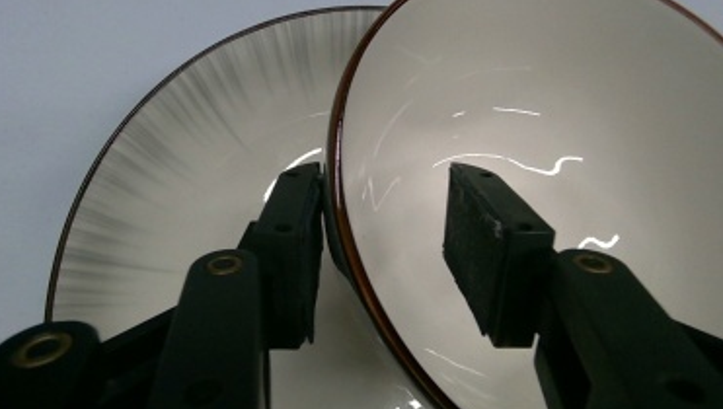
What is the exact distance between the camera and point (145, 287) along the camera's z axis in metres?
0.12

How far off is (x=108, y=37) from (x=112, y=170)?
71 millimetres

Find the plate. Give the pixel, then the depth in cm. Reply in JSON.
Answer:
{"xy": [190, 160], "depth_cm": 13.2}

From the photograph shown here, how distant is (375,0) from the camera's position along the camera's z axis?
181 millimetres

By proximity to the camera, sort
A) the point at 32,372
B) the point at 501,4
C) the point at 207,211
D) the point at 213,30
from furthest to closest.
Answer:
the point at 213,30 > the point at 207,211 > the point at 501,4 > the point at 32,372

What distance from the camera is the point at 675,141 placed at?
0.12 meters

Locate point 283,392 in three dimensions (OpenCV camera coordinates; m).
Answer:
(-0.023, 0.056, 0.126)

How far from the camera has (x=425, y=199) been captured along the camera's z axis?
15.0 centimetres

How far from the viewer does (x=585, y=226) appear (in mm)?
144

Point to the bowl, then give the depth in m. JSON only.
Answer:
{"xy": [579, 111], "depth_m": 0.133}

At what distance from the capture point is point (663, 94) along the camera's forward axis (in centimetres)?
11.6

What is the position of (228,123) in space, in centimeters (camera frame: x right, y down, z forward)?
(-4.3, -2.6, 13.7)

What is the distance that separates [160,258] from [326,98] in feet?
0.25

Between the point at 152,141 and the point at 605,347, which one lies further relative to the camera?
the point at 152,141

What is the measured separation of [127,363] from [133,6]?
0.15m

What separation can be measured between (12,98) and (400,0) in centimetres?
13.6

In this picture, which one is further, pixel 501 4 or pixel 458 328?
pixel 458 328

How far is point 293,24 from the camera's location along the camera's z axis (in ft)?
0.43

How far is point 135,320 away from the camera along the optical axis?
0.385ft
